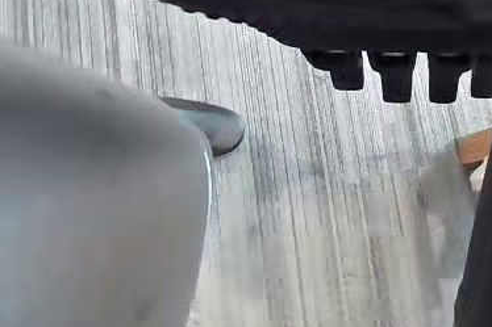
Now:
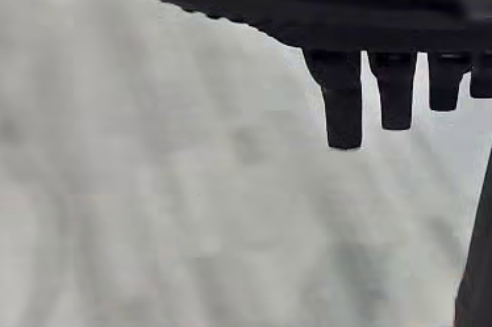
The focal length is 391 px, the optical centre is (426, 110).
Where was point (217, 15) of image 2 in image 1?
on the gripper
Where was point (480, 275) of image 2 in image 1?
on the gripper
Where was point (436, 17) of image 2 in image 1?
on the gripper
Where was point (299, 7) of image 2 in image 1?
on the gripper
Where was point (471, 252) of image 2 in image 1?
on the gripper
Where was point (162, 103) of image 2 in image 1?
out of view
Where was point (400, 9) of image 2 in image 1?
on the gripper
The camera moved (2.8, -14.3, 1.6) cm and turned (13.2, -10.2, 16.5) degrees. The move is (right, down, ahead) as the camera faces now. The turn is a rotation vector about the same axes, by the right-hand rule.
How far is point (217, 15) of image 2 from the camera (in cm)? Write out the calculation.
Same point in image 1: it moves with the camera, so can't triangulate
Depth by eye ~ 6.7 cm
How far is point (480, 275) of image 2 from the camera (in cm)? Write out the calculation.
Same point in image 1: it moves with the camera, so can't triangulate
Depth by eye ~ 7.0 cm
